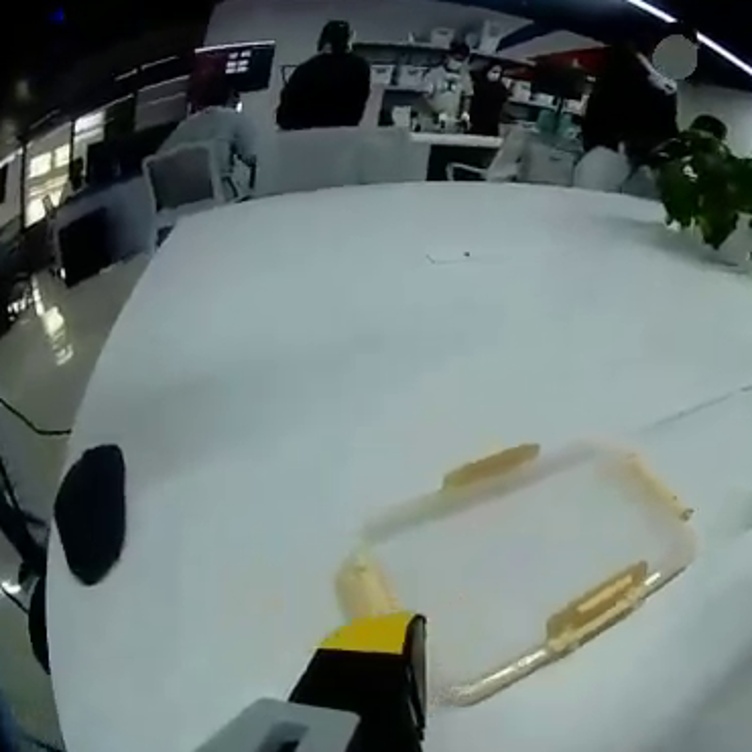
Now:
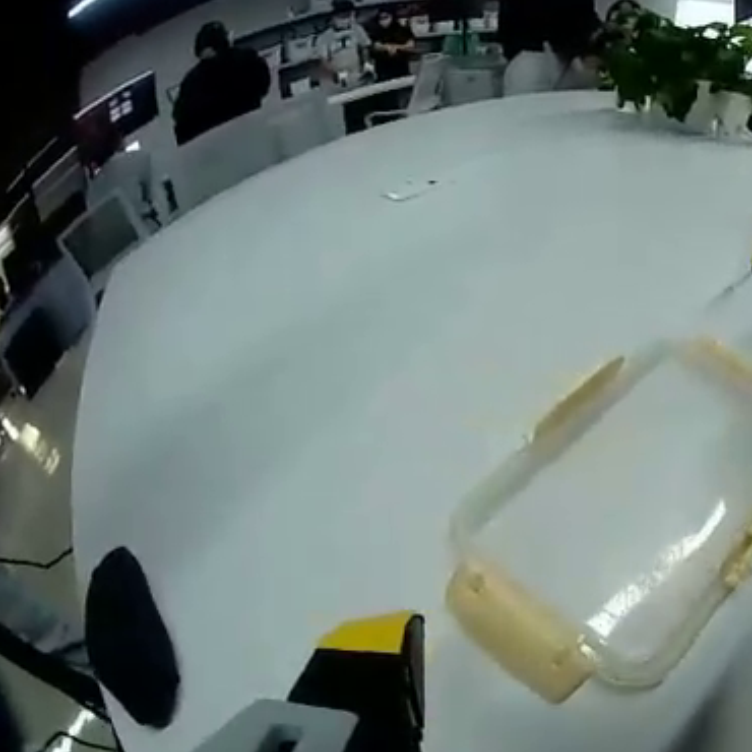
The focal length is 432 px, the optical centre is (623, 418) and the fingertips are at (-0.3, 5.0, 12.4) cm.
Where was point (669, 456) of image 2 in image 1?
[553, 538]
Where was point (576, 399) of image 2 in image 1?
[486, 467]
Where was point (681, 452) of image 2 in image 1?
[565, 538]
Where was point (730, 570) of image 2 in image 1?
[560, 638]
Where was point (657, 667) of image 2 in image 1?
[474, 693]
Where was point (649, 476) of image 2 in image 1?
[529, 548]
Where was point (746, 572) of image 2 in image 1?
[576, 646]
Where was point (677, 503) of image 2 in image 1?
[543, 575]
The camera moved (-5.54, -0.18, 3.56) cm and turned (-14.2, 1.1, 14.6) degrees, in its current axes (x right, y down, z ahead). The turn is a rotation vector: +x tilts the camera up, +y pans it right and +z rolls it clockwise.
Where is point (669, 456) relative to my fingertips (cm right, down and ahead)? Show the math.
In image 1: (553, 538)
Lens distortion: small
Without the rotation = (553, 538) rotated by (14.2, -1.1, -14.6) degrees = (566, 443)
Shift in x = 566 − 669 = -103 px
Pixels from centre = 566 − 623 = -57 px
Depth = (focal length × move right − pixels from centre × move ahead) ÷ shift = (432 × (-5.54) − (-57) × 3.56) ÷ (-103) = (-2393.28 − (-202.92)) ÷ (-103) = -2190.36 ÷ (-103) = 21.3 cm
Right of the camera = (x − centre x) × depth ÷ focal length = (669 − 623) × 21.3 ÷ 432 = 2.3 cm
Down from the camera = (y − centre y) × depth ÷ focal length = (456 − 418) × 21.3 ÷ 432 = 1.9 cm
Offset = (right, down, depth) − fingertips = (2.3, 1.9, 21.3) − (-0.3, 5.0, 12.4) = (2.6, -3.1, 8.9) cm
Is that point where the fingertips would close? no
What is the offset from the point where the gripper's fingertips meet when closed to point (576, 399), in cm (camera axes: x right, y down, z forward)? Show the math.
In image 1: (486, 467)
Lens distortion: small
Without the rotation = (486, 467) rotated by (14.2, -1.1, -14.6) degrees = (481, 395)
Shift in x = 481 − 576 = -95 px
Pixels from centre = 481 − 623 = -142 px
Depth = (focal length × move right − pixels from centre × move ahead) ÷ shift = (432 × (-5.54) − (-142) × 3.56) ÷ (-95) = (-2393.28 − (-505.52)) ÷ (-95) = -1887.76 ÷ (-95) = 19.9 cm
Right of the camera = (x − centre x) × depth ÷ focal length = (576 − 623) × 19.9 ÷ 432 = -2.2 cm
Down from the camera = (y − centre y) × depth ÷ focal length = (399 − 418) × 19.9 ÷ 432 = -0.9 cm
Offset = (right, down, depth) − fingertips = (-2.2, -0.9, 19.9) − (-0.3, 5.0, 12.4) = (-1.9, -5.9, 7.5) cm
Is that point where the fingertips would close? no
